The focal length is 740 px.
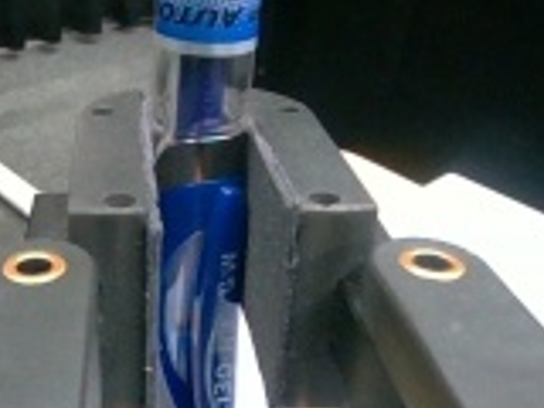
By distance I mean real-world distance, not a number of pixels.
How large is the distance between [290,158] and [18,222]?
1536mm

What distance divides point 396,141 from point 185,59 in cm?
115.9

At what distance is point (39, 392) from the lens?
0.182 feet

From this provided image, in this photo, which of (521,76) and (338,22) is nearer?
(521,76)

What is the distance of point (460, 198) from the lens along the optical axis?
519 millimetres

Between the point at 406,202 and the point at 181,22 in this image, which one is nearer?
the point at 181,22

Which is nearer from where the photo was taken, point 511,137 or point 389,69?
point 511,137

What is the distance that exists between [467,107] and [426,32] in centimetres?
12.6

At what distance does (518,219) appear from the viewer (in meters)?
0.510

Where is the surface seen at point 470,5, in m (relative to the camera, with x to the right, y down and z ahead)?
(0.263, -0.271, 1.059)

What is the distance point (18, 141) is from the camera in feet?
5.951

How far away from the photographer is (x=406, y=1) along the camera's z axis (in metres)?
1.141

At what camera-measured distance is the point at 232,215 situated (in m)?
0.085

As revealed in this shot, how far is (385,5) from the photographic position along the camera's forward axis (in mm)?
1171

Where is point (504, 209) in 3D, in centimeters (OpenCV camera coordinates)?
(14.8, 0.3, 51.6)

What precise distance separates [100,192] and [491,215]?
46.3cm

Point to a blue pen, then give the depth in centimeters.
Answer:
[198, 202], 8.3 centimeters

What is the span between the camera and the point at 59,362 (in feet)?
0.192
